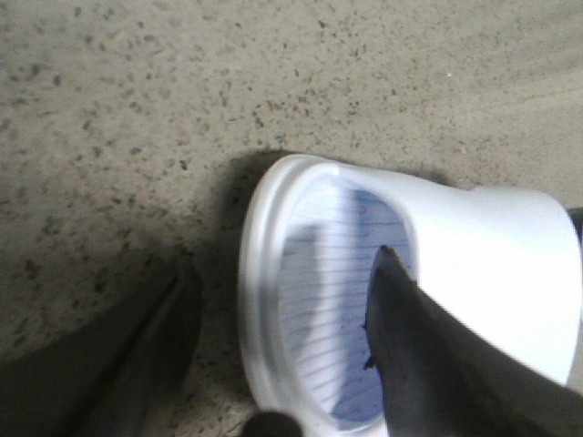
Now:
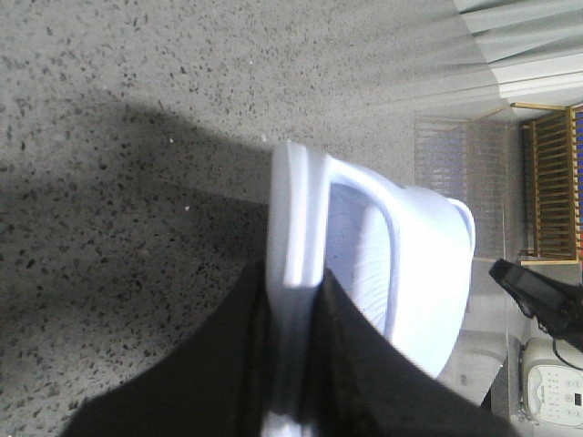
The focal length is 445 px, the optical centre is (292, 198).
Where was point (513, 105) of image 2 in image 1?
out of view
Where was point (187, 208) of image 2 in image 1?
hidden
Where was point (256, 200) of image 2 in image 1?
hidden
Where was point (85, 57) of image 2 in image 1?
[323, 92]
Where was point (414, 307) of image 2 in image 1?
out of view
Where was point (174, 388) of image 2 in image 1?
on the gripper
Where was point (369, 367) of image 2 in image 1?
on the gripper
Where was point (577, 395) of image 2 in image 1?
out of view
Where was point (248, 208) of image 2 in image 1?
hidden
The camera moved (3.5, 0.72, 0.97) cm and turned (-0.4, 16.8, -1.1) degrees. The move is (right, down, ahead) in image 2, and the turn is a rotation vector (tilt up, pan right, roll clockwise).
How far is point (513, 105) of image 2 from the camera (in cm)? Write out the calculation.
Match in image 1: out of view, so can't triangulate
Depth ≈ 129.7 cm
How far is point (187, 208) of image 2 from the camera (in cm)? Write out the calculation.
Match in image 1: hidden, so can't triangulate
Depth ≈ 19.7 cm
